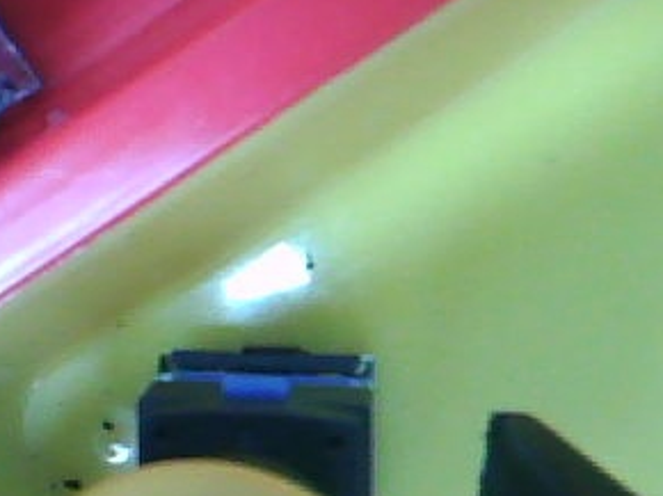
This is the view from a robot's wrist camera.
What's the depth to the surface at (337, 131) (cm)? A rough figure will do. About 16 centimetres
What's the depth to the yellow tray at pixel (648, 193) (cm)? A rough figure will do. About 17 centimetres
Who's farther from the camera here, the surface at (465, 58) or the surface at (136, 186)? The surface at (465, 58)
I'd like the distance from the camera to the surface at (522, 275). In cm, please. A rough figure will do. About 17 centimetres
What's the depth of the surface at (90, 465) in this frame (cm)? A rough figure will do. About 17 centimetres
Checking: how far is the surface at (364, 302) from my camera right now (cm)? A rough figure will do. About 17 centimetres
